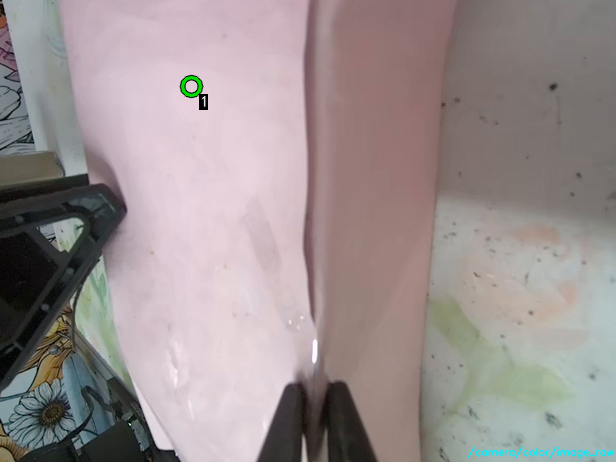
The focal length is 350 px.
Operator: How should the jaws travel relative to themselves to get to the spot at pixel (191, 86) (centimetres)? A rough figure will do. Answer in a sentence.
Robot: The TCP reaches the spot at pixel (191, 86) after a tool-frame translation of 3 cm to the left, 7 cm up and 3 cm forward.
